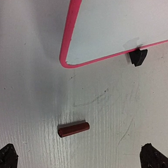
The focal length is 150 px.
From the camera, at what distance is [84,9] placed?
8.8 cm

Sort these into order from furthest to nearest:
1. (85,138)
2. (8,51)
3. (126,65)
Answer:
(126,65)
(85,138)
(8,51)

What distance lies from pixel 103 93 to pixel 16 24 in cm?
15.1

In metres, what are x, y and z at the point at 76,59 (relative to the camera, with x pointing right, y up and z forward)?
(-0.008, 0.025, 0.153)

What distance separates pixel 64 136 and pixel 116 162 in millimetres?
113

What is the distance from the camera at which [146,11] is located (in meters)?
0.12

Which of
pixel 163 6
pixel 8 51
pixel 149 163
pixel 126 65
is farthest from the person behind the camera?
pixel 126 65

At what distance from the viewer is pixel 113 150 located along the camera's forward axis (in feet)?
0.74

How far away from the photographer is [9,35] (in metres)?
0.16

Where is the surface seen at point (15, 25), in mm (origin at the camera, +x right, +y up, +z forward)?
(-86, 73, 162)

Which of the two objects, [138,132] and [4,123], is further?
[138,132]

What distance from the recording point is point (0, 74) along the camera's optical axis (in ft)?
0.52

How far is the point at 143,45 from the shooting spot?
0.698ft

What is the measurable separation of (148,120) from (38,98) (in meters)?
0.20

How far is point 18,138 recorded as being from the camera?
169 mm

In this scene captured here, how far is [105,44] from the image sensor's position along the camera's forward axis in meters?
0.15

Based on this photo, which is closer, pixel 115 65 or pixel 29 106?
pixel 29 106

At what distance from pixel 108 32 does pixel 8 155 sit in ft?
0.42

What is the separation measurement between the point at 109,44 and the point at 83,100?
85 mm

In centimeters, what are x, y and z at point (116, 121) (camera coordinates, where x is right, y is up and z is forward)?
(5.1, -5.9, 22.4)

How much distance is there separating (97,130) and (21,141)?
110 mm

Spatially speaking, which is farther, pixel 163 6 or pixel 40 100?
pixel 40 100

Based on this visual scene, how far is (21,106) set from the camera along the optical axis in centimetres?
17.0
